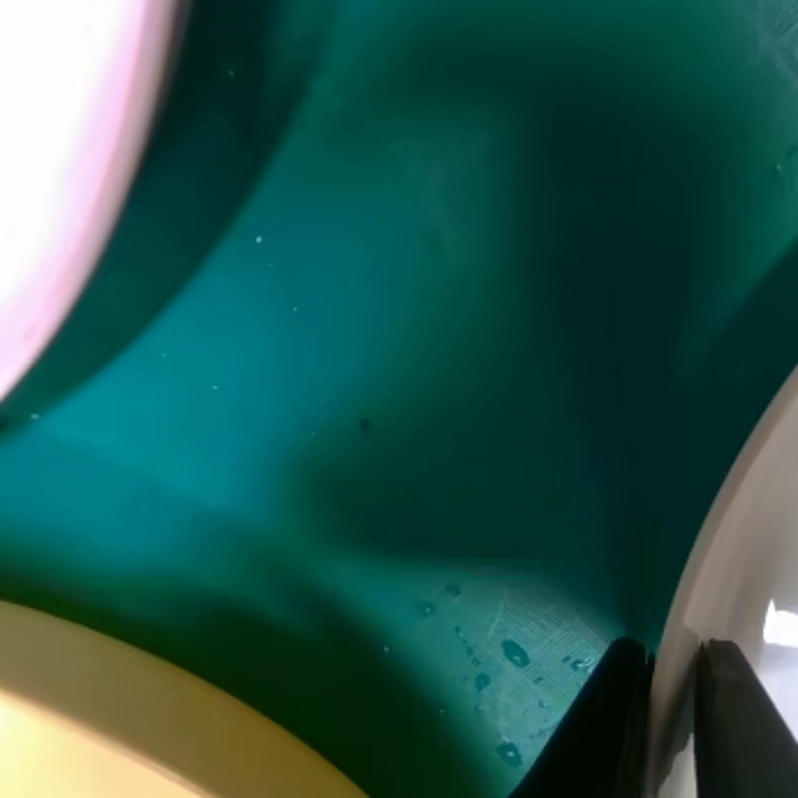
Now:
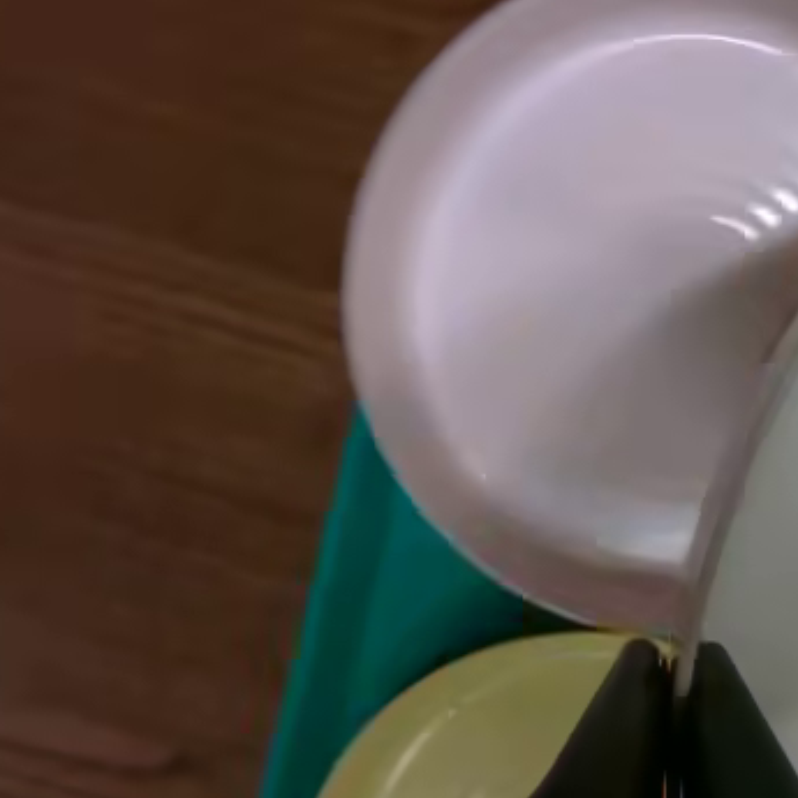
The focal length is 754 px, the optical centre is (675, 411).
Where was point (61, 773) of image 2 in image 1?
out of view
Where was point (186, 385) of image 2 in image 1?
out of view
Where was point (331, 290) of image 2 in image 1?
out of view
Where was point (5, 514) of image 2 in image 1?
out of view
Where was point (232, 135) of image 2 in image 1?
out of view
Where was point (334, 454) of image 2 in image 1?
out of view
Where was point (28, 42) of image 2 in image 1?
out of view
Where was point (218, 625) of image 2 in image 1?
out of view
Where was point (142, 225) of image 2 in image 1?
out of view
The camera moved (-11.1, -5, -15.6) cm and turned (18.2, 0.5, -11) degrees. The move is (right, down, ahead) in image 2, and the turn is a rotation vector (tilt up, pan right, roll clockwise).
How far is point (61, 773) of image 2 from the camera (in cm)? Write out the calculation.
Match in image 1: out of view, so can't triangulate
Depth by eye ≈ 24.9 cm
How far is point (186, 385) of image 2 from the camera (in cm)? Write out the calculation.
Match in image 1: out of view, so can't triangulate
Depth by eye ≈ 24.6 cm
